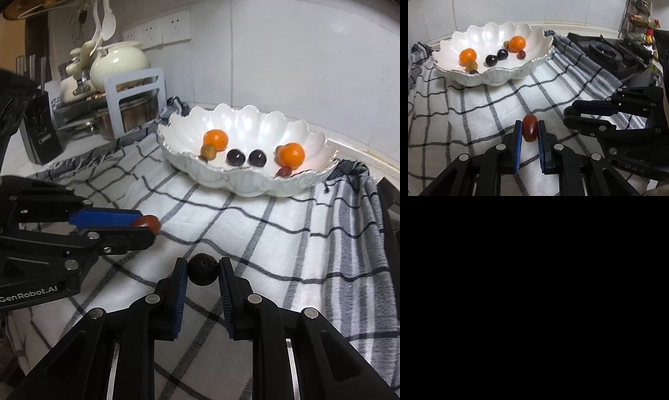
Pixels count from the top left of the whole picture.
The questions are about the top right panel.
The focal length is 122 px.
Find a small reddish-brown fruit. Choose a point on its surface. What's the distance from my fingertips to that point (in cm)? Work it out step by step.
Where the fingertips would meet: pixel (529, 124), depth: about 13.1 cm
Small reddish-brown fruit: pixel (529, 130), depth: about 11.3 cm
Forward = object depth - fingertip depth = 11.3 - 13.1 = -1.8 cm
Right of the fingertips: about 0.0 cm
Down from the fingertips: about 0.1 cm
Total distance = sqrt(forward^2 + right^2 + down^2) = sqrt((-1.8)^2 + 0.0^2 + 0.1^2) = 1.8 cm
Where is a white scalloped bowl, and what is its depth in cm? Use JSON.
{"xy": [483, 37], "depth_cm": 33.7}
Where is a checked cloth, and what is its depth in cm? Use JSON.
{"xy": [471, 112], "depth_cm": 19.0}
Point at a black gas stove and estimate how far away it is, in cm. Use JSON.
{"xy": [608, 53], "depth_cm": 30.5}
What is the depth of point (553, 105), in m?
0.214
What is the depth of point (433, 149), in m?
0.133
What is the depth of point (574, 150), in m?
0.157
